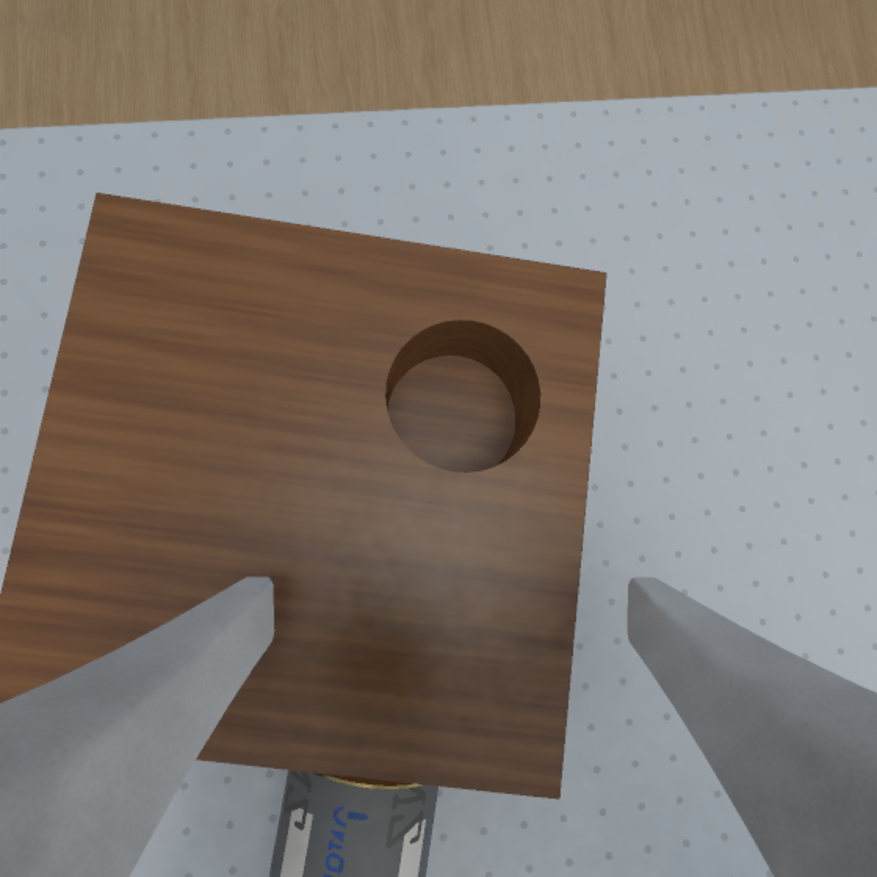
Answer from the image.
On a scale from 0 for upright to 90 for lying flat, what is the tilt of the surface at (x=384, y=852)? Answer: 69 degrees
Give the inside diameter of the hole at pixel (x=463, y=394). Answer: 4.8 centimeters
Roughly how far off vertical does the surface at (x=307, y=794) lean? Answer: 49 degrees
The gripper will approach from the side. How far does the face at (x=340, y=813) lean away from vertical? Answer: 77 degrees
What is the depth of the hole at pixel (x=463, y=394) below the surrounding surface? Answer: 3.9 centimeters
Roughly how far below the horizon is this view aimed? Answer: 80 degrees
